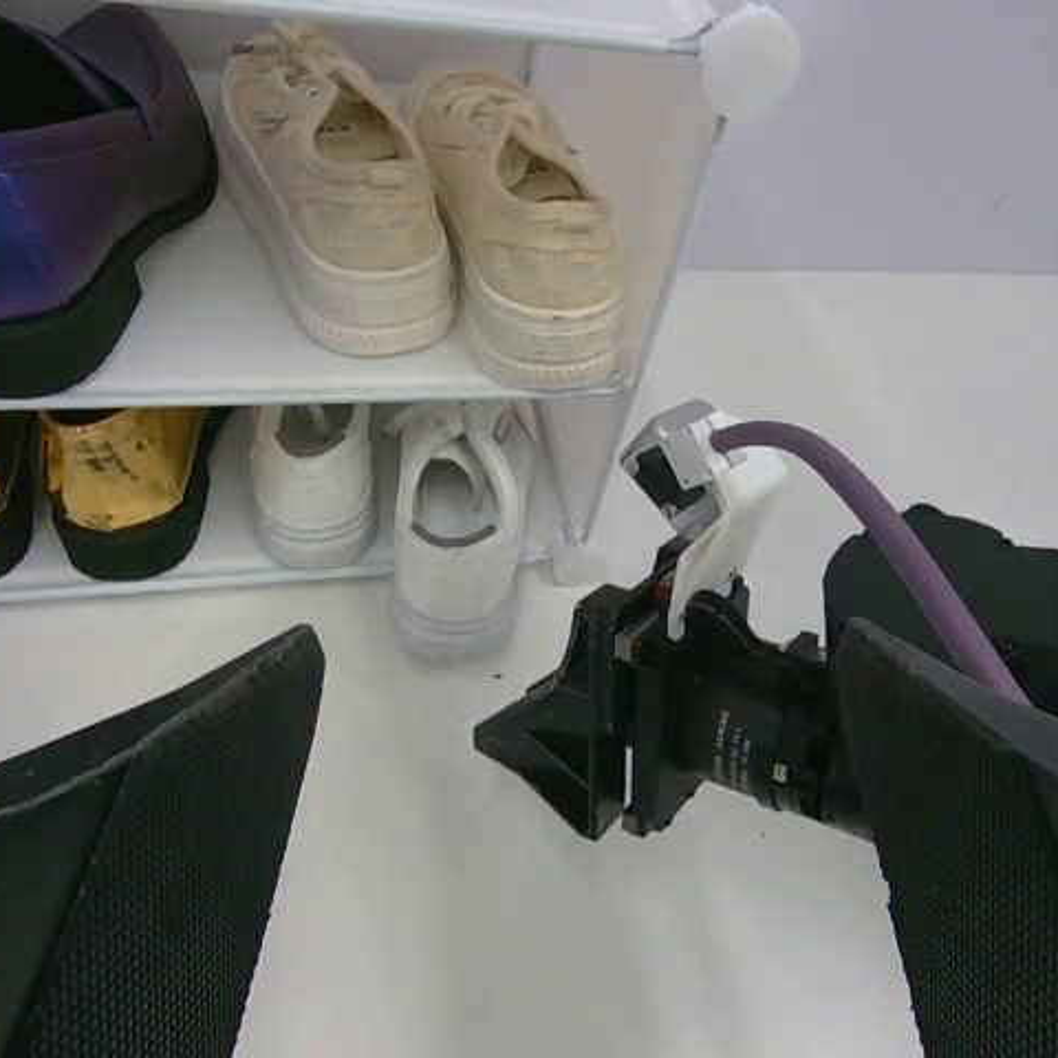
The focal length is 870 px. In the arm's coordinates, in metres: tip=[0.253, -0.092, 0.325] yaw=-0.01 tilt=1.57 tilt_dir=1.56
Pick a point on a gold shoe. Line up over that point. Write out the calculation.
Gold shoe: at (126, 472)
Spot straight below the gripper: (453, 1010)
Error right in the image: about -0.192 m
Error up in the image: about 0.222 m
Image right, in the arm's axes = (cos(yaw), sin(yaw)) = (cos(-0.01), sin(-0.01)) = (1.000, -0.010)
Image up, in the arm's axes = (-sin(yaw), cos(yaw)) = (0.010, 1.000)
Move = error right * image right + error up * image up = -0.192 * (1.000, -0.010) + 0.222 * (0.010, 1.000) = (-0.190, 0.224) m
Target = tip + move = (0.253, -0.092) + (-0.190, 0.224) = (0.063, 0.132) m
Distance to move = sqrt((-0.190)^2 + 0.224^2) = 0.294 m
Lined up before the move (within 0.02 m)? 0.294 >= 0.02, so no
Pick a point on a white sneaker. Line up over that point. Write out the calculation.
White sneaker: at (314, 486)
Spot straight below the gripper: (453, 1010)
Error right in the image: about -0.100 m
Error up in the image: about 0.232 m
Image right, in the arm's axes = (cos(yaw), sin(yaw)) = (cos(-0.01), sin(-0.01)) = (1.000, -0.010)
Image up, in the arm's axes = (-sin(yaw), cos(yaw)) = (0.010, 1.000)
Move = error right * image right + error up * image up = -0.100 * (1.000, -0.010) + 0.232 * (0.010, 1.000) = (-0.098, 0.233) m
Target = tip + move = (0.253, -0.092) + (-0.098, 0.233) = (0.155, 0.141) m
Distance to move = sqrt((-0.098)^2 + 0.233^2) = 0.253 m
Lined up before the move (within 0.02 m)? 0.253 >= 0.02, so no
